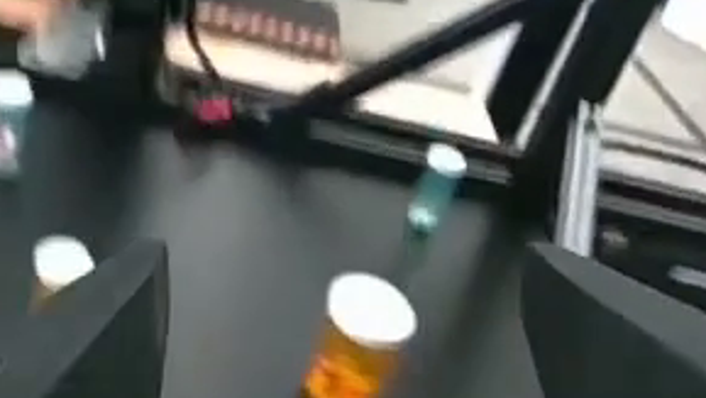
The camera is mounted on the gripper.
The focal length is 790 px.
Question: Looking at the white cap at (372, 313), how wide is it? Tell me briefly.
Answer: About 47 millimetres.

